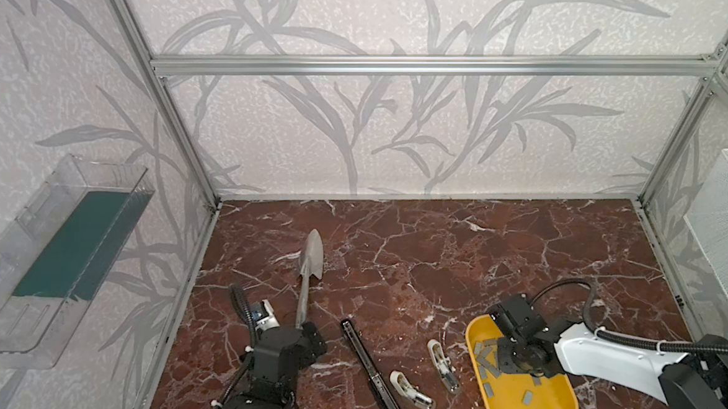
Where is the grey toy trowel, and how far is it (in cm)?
(313, 263), 107.4 cm
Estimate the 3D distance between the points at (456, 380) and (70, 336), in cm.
64.1
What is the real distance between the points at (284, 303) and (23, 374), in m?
0.460
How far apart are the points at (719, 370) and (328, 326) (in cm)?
71.6
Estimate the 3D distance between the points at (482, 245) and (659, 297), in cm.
42.0
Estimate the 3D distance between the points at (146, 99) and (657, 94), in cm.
113.8
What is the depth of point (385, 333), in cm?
98.4
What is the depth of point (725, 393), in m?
0.508
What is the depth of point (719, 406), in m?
0.463
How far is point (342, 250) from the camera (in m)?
1.124
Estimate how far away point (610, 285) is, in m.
1.069
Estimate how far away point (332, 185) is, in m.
1.250
